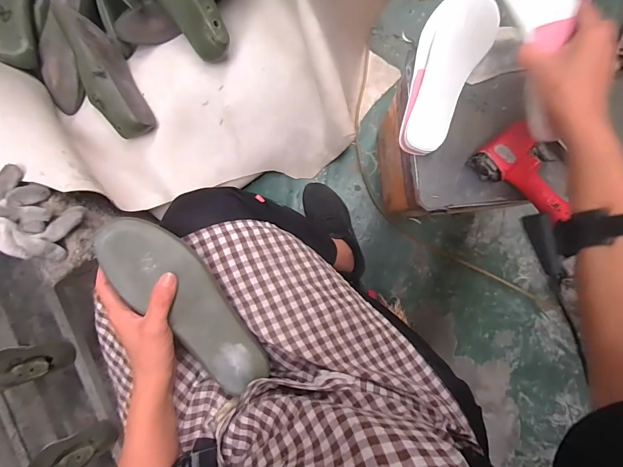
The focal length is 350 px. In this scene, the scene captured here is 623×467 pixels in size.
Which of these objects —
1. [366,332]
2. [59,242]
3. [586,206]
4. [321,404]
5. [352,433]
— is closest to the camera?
[352,433]

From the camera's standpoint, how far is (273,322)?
1.381 feet

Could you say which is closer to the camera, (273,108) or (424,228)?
(273,108)

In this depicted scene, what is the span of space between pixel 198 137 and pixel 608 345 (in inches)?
29.38

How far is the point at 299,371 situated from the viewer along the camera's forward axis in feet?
1.381

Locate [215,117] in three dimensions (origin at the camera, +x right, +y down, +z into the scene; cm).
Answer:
(-20.7, -25.0, 75.0)

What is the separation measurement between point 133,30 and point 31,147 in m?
0.305

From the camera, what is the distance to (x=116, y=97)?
65.6cm

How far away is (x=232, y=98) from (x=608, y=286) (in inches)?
27.46

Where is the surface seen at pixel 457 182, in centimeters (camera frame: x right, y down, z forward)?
(22.9, -8.0, 54.6)

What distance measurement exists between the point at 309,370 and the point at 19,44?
30.36 inches

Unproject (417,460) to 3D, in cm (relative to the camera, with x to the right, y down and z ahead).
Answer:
(7.1, 15.1, 23.2)

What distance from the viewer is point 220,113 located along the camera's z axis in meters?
0.749

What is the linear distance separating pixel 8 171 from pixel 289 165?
1.728 ft

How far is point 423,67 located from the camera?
0.528m

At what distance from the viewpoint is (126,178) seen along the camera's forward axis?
76.2 cm

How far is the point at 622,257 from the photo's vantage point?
0.317m

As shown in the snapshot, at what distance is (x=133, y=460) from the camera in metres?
0.356

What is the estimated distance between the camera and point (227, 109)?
74.9 cm

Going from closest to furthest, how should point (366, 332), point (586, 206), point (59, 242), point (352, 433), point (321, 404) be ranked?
point (352, 433) → point (321, 404) → point (586, 206) → point (366, 332) → point (59, 242)

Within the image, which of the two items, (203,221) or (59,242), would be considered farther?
(59,242)

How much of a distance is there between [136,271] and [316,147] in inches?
23.13
